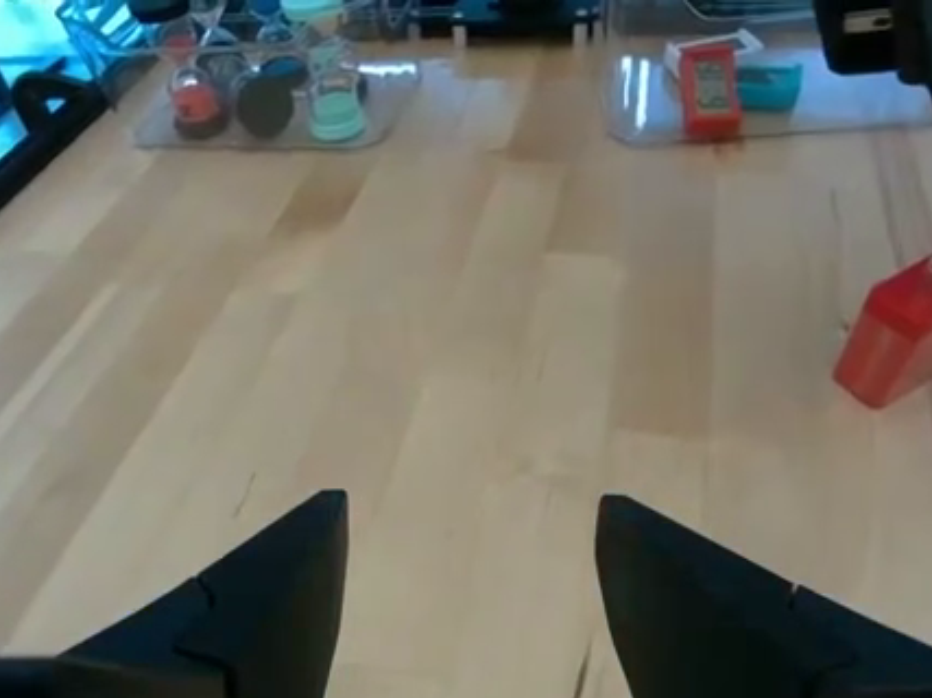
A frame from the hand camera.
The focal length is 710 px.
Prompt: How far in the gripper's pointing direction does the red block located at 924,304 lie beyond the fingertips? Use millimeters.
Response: 190 mm

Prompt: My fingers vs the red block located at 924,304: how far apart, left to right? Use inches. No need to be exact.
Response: right: 8 in

